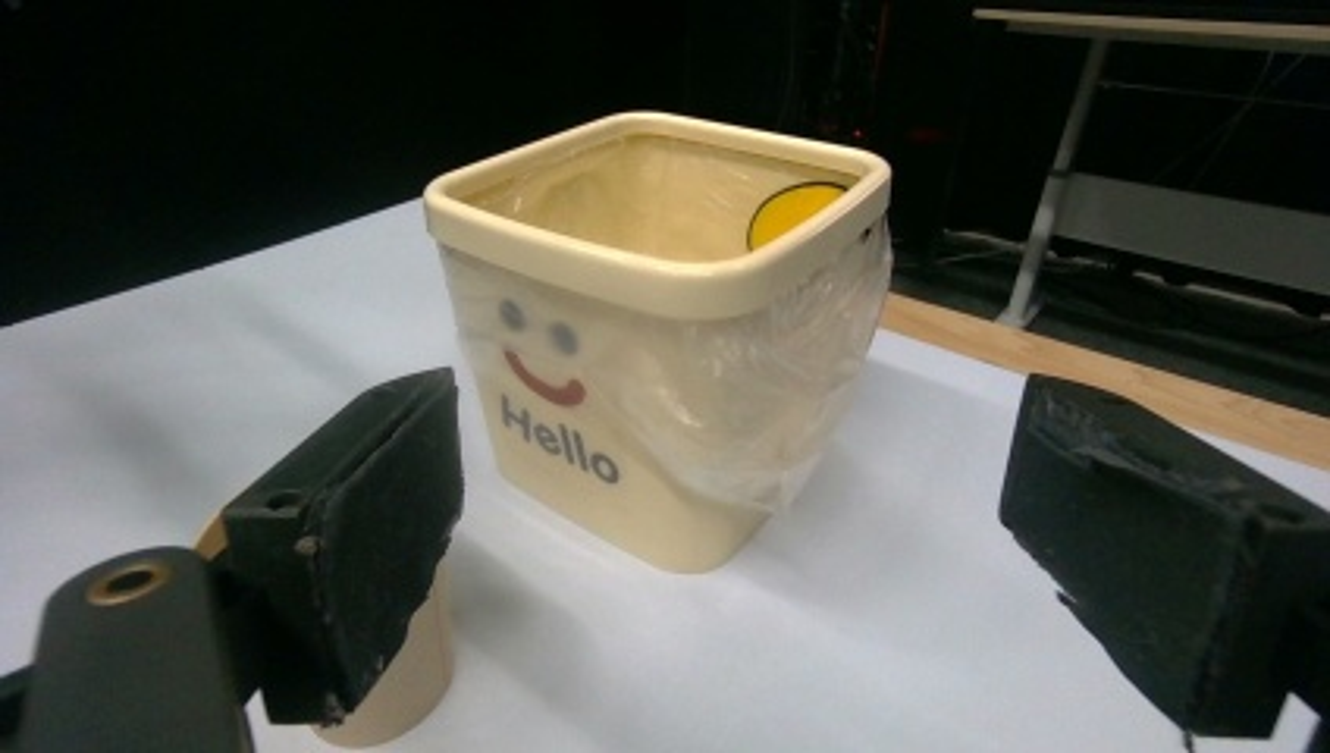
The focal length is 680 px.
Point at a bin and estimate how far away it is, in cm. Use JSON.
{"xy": [672, 368], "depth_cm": 22.9}
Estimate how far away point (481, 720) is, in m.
0.241
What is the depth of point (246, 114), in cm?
81.6
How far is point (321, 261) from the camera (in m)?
0.568
